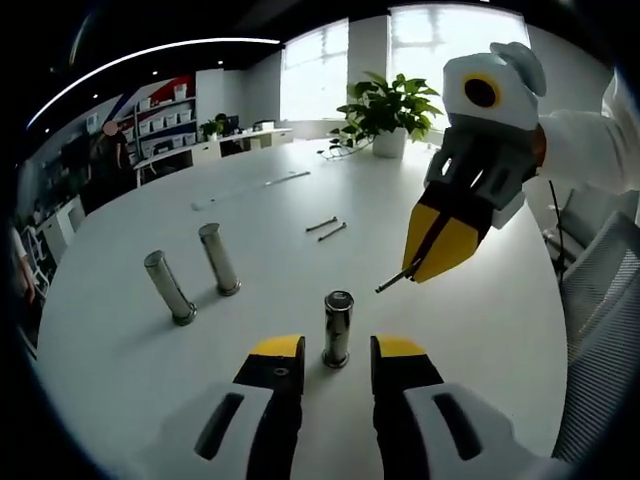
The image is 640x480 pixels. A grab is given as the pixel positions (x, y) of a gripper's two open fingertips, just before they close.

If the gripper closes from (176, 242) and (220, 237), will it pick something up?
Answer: No

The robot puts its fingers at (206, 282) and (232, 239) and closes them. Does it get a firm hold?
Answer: Yes

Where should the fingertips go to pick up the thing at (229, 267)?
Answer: [[197, 266], [239, 251]]

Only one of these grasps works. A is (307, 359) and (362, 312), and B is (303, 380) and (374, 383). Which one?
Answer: A

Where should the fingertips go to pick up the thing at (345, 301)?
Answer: [[306, 332], [367, 335]]

